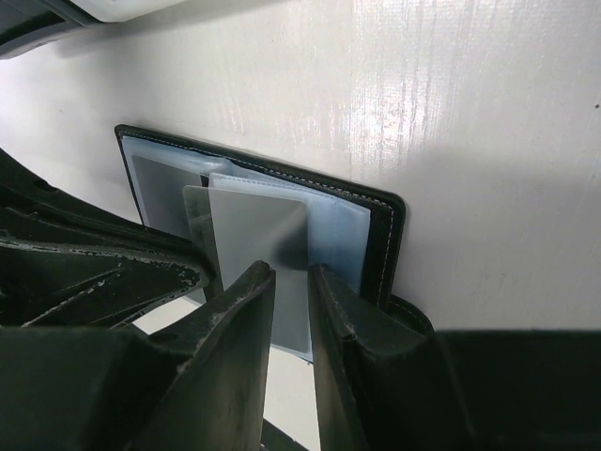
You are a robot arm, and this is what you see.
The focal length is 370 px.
1. Measured from the camera, is point (x=138, y=168) farther than point (x=471, y=107)? Reply YES or NO.
YES.
2. what is distance of point (x=381, y=395) to the camera
Tell me briefly.
4.5 centimeters, roughly.
3. Is point (x=252, y=438) or is point (x=197, y=142) the farther one from the camera? Answer in a sentence.
My answer is point (x=197, y=142).
4. Find the distance between point (x=33, y=225) and the camera. Answer in a sentence.
It's roughly 14.5 centimeters from the lens.
5. does point (x=512, y=184) sit further than 5.3 centimeters away from the lens
Reply YES or NO.
YES.
6. I need the actual distance from point (x=252, y=438) to point (x=512, y=184), not the on-screen one. Tell me briefly.
Approximately 9.3 centimeters.
